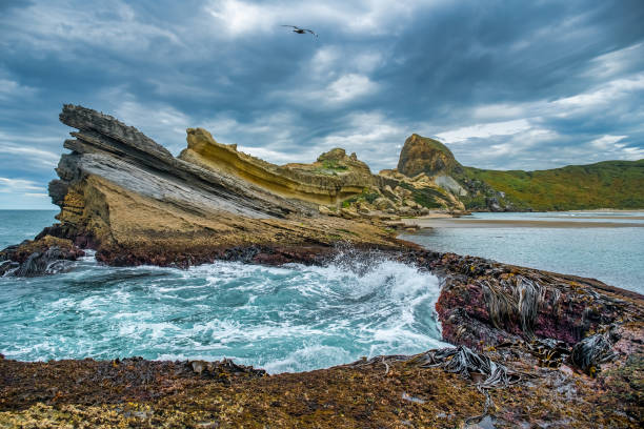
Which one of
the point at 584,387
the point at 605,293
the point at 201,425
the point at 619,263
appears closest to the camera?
the point at 201,425

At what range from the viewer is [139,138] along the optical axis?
16.5m

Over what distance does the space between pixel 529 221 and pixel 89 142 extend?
45.1 m

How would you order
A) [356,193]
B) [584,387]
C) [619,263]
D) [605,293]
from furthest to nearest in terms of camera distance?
[356,193], [619,263], [605,293], [584,387]

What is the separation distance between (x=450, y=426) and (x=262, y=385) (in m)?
1.88

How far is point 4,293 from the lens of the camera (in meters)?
8.41

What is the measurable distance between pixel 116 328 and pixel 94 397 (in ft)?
12.4

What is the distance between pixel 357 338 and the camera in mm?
5570

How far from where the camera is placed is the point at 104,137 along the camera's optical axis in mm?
15984

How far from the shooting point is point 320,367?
175 inches

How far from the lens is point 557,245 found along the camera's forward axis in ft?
53.7

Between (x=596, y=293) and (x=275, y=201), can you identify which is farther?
(x=275, y=201)

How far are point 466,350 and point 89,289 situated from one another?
32.1ft

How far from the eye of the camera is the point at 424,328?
6.01 metres

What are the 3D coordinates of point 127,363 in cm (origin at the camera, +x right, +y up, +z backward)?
(-248, -190, -385)

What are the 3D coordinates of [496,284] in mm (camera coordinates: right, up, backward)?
(3698, -1486, -6414)

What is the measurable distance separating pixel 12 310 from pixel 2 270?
5720 millimetres

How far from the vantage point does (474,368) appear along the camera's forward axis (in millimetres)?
3430

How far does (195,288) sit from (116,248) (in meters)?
5.52

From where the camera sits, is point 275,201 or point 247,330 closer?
point 247,330

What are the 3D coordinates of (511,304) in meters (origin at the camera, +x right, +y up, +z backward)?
(3.65, -1.73, -5.80)

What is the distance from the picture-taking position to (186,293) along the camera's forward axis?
334 inches

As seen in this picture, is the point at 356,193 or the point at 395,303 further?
the point at 356,193
